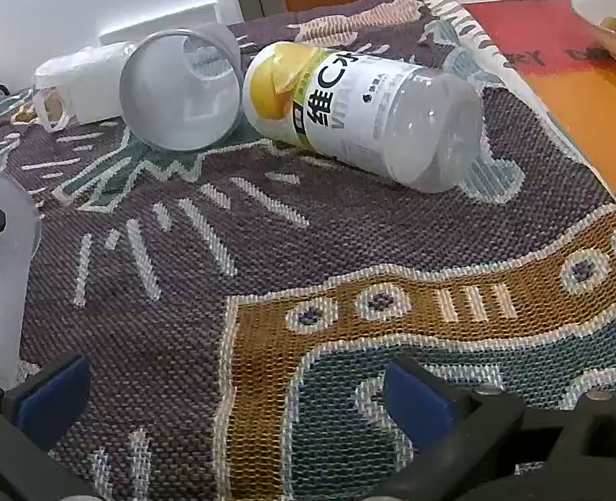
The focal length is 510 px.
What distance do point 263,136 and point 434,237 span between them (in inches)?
5.13

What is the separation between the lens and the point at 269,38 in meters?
0.48

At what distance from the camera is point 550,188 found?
0.22m

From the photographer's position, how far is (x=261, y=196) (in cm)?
27.8

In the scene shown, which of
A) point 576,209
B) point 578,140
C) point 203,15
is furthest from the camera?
point 203,15

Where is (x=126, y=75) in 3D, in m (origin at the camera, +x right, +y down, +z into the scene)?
(-0.115, -0.114, 0.303)

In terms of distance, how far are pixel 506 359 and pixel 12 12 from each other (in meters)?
1.99

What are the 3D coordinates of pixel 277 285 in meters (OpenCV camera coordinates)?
(-0.013, 0.015, 0.223)

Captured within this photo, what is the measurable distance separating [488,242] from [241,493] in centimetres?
14.3

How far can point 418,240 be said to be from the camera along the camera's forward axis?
0.22m

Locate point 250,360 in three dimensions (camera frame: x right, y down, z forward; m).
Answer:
(-0.021, 0.041, 0.189)

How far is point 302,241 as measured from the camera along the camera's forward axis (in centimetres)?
23.8

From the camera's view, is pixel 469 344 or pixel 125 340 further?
pixel 125 340

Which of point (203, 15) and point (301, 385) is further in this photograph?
point (203, 15)

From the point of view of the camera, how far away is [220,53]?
0.977 ft

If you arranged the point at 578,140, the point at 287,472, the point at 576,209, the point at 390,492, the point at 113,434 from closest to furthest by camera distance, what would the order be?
1. the point at 390,492
2. the point at 287,472
3. the point at 113,434
4. the point at 576,209
5. the point at 578,140

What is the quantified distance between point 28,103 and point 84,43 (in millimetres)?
1341

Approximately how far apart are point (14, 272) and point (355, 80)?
0.603 ft

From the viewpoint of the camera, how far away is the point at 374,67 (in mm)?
239

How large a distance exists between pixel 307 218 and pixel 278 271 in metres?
0.03

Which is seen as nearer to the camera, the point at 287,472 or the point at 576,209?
the point at 287,472

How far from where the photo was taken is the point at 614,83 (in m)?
0.33

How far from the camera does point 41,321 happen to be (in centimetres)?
22.9
